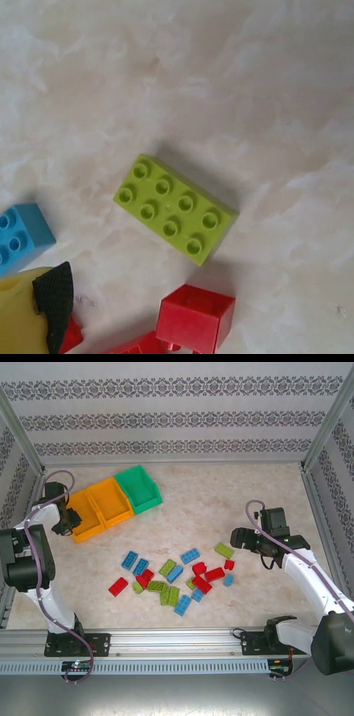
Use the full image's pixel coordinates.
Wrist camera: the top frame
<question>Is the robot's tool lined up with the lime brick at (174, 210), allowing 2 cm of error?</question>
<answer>no</answer>
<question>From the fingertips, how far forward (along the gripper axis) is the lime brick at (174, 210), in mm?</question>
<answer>97 mm</answer>
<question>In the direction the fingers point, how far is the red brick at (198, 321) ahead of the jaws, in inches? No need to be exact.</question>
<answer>2 in</answer>
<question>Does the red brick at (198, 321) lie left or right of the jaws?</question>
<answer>left</answer>
